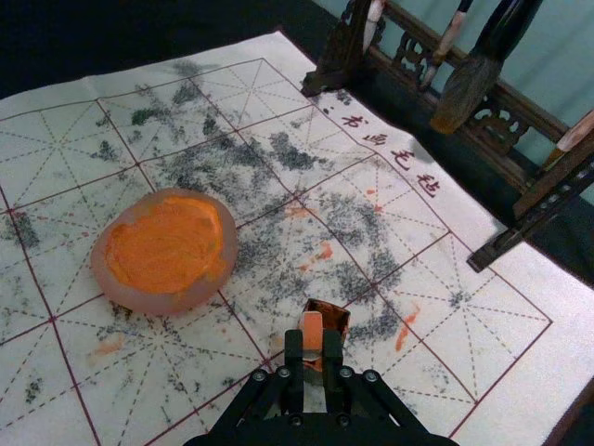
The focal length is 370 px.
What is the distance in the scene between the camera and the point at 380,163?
0.347 m

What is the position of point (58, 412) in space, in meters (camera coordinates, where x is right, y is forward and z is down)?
(-0.132, 0.203, 0.106)

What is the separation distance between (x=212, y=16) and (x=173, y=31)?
6.5 cm

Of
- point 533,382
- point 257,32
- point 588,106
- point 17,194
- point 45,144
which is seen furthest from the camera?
point 257,32

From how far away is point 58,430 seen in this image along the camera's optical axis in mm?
198

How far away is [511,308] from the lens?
0.281 meters

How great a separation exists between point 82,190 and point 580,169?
367 mm

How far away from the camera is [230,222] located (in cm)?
27.7

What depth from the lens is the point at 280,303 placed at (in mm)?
257

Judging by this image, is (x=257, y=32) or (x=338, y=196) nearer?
(x=338, y=196)

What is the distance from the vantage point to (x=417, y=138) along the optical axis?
1.253 ft

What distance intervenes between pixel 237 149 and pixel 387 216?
151 millimetres

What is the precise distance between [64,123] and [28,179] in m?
0.069

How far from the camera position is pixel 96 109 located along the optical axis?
1.140 ft

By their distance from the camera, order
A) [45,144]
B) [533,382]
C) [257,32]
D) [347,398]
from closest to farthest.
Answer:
1. [347,398]
2. [533,382]
3. [45,144]
4. [257,32]

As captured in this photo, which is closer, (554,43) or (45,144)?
(45,144)

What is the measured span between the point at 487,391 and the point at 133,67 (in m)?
0.442

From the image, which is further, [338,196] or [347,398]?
[338,196]

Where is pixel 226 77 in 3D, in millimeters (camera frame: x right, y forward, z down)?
(-76, 409, -163)

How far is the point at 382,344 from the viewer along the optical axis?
25.2 cm

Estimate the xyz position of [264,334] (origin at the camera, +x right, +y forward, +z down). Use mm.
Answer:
(-20, 243, 74)

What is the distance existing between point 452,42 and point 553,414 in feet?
0.911

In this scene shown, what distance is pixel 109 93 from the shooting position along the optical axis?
0.364 meters
